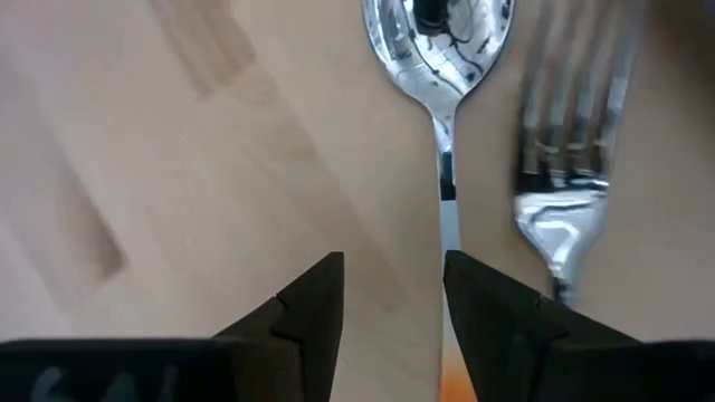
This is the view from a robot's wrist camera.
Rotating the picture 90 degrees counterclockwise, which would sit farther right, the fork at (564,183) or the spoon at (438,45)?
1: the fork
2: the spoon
1: the fork
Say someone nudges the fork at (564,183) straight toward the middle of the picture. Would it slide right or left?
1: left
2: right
1: left
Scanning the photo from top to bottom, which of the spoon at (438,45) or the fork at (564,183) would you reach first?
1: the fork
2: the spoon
2: the spoon
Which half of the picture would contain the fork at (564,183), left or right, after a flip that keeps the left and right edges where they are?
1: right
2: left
1: right
